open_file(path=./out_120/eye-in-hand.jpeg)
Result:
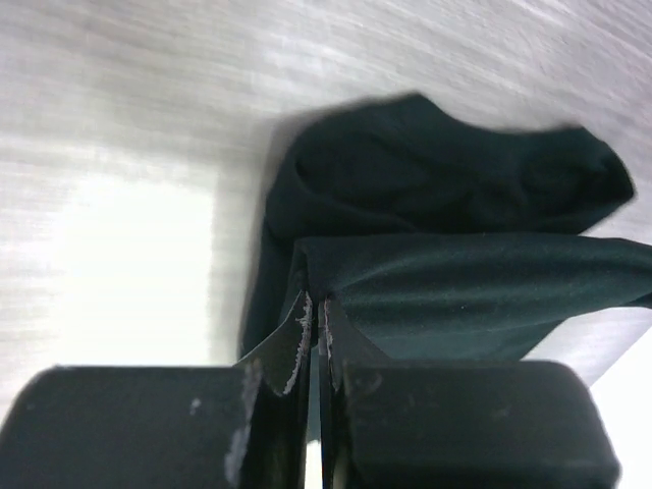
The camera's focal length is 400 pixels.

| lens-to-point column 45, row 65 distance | 5.3 inches |
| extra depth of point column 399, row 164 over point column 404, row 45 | 1.1 inches |
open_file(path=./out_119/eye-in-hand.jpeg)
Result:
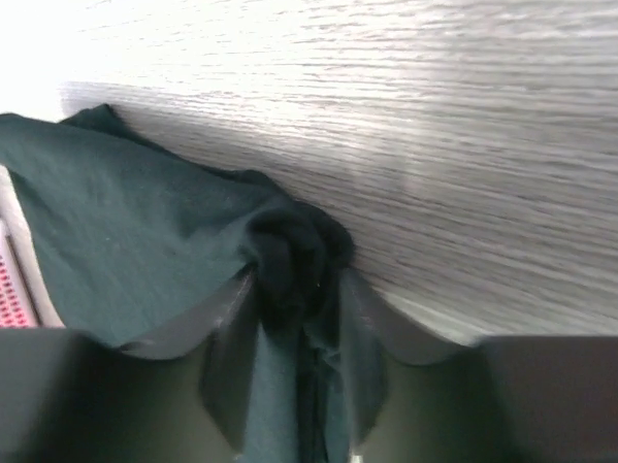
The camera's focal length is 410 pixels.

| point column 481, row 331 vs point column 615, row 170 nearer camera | Point column 615, row 170 |
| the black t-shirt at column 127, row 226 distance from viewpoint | 7.9 inches |
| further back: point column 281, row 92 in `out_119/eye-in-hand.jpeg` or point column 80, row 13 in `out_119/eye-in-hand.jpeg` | Point column 80, row 13 in `out_119/eye-in-hand.jpeg` |
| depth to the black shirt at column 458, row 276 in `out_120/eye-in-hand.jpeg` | 7.4 inches |
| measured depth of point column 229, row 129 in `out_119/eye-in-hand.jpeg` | 6.6 inches |
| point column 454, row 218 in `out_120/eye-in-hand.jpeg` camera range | 9.2 inches |
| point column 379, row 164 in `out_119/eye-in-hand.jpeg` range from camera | 4.9 inches |
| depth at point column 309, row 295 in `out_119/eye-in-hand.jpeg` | 5.6 inches |
